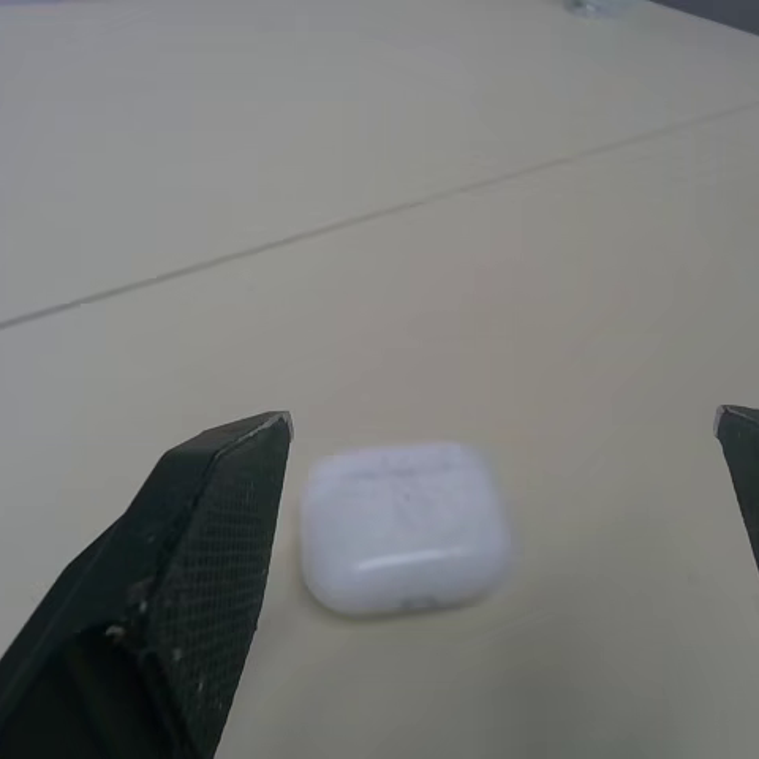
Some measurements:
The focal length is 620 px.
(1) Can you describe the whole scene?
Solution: Two dark gripper fingers, the left one with a textured inner face, reach in over a pale, off-white surface. A glossy white rounded case sits between them, slightly blurred. A thin grey line crosses the surface behind it, and part of a clear object shows at the top edge near the right.
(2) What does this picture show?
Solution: A small, glossy white case with rounded corners lies on a pale surface between two dark gripper fingers.
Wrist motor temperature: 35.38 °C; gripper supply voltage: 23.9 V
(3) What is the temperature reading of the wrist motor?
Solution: 35.38 °C
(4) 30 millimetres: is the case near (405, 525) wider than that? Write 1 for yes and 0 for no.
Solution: 1
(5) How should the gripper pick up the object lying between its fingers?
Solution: Gently, by its opposite sides
